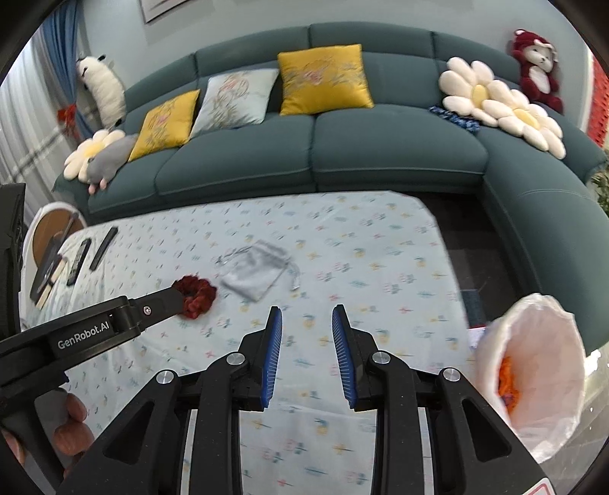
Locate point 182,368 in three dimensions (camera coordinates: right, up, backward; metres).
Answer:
(-0.175, -0.160, -0.276)

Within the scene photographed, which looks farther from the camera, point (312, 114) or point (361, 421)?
point (312, 114)

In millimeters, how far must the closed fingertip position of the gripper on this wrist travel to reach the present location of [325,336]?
174

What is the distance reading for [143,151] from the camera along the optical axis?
1002 millimetres

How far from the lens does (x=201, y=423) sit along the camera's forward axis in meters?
0.051

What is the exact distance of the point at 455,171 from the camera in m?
0.707

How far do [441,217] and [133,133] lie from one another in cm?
199.1

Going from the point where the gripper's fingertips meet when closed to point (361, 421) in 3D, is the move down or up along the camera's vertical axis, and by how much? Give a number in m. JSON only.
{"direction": "down", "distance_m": 0.149}

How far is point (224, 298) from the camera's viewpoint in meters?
0.346

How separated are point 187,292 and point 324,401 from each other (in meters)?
0.255

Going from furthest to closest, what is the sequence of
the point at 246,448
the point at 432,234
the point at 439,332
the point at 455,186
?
the point at 455,186, the point at 432,234, the point at 439,332, the point at 246,448

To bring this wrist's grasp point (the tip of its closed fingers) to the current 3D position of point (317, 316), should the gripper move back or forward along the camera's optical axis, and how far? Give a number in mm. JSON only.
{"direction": "forward", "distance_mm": 178}

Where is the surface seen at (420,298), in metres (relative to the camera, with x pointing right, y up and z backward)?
(0.159, -0.059, -0.299)

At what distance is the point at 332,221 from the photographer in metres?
0.418

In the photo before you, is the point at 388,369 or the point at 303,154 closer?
the point at 388,369

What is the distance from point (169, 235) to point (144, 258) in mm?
78

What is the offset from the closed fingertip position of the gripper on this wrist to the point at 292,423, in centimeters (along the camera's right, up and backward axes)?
(-1.7, -15.5, -9.2)

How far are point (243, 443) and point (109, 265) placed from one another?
51.7cm

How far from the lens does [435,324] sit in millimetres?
271

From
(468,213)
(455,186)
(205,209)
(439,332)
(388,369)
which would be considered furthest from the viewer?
(468,213)

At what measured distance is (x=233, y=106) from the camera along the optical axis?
0.912 m

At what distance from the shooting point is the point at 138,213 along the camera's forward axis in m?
0.964

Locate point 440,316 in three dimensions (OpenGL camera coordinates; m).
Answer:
(0.182, -0.081, -0.276)

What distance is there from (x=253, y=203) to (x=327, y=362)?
0.354 metres

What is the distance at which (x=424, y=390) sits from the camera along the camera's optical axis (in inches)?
2.61

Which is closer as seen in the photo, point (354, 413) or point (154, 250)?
point (354, 413)

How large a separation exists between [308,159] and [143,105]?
1430mm
